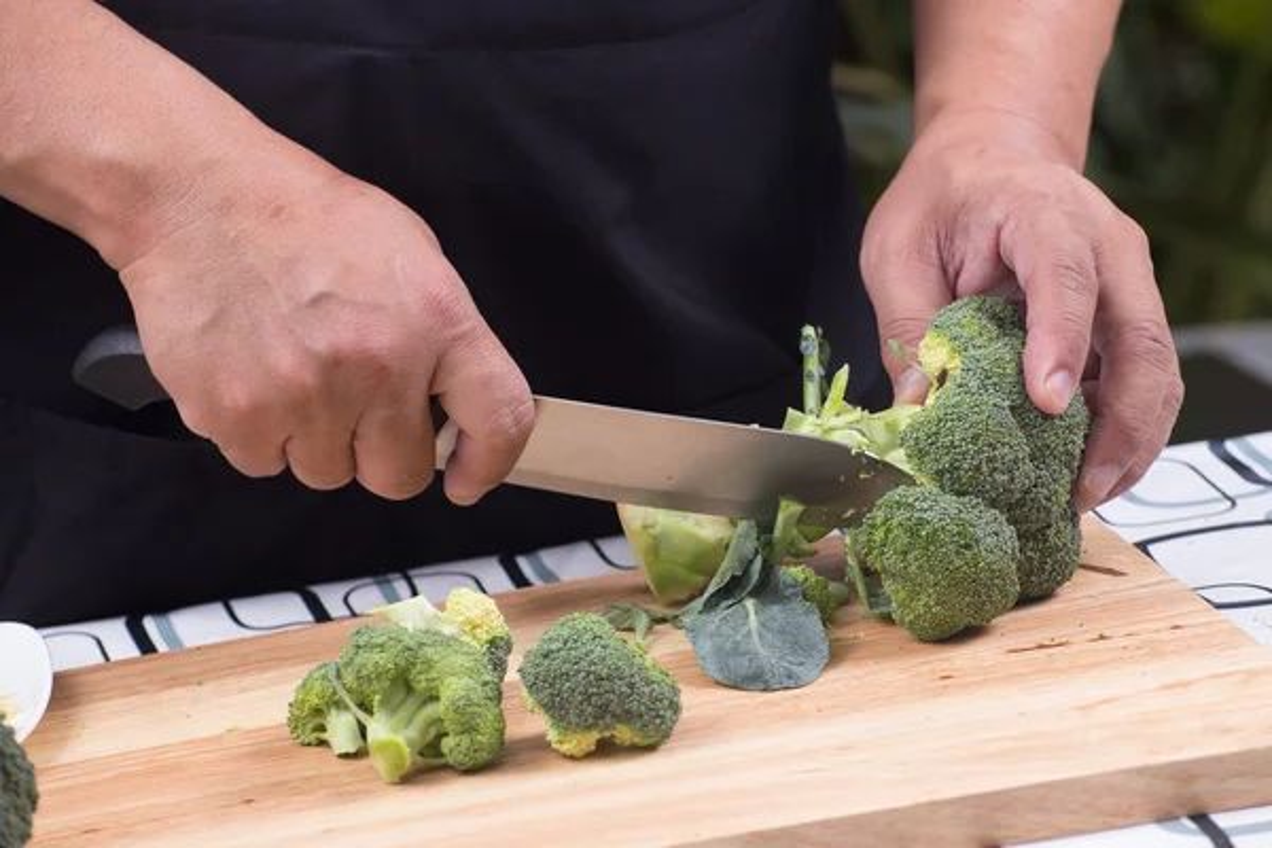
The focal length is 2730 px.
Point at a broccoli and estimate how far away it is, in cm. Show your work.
Location: (980, 435)
Opposite edges: (919, 346), (1080, 550)
Apparent size = √((1080 − 919)² + (550 − 346)²) = 260 px
True size ≈ 9.0 cm
Depth = focal length × true size ÷ apparent size = 2730 × 9.0 ÷ 260 = 94.5 cm
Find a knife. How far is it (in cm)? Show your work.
Location: (613, 454)
Opposite edges: (73, 372), (912, 480)
Apparent size = √((912 − 73)² + (480 − 372)²) = 846 px
True size ≈ 29.4 cm
Depth = focal length × true size ÷ apparent size = 2730 × 29.4 ÷ 846 = 94.9 cm
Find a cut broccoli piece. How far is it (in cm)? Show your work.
Location: (420, 698)
Opposite edges: (346, 645), (499, 753)
Apparent size = √((499 − 346)² + (753 − 645)²) = 187 px
True size ≈ 5.9 cm
Depth = focal length × true size ÷ apparent size = 2730 × 5.9 ÷ 187 = 86.1 cm
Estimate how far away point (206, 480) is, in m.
1.03
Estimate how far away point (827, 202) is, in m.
1.12
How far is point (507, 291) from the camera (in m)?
1.04
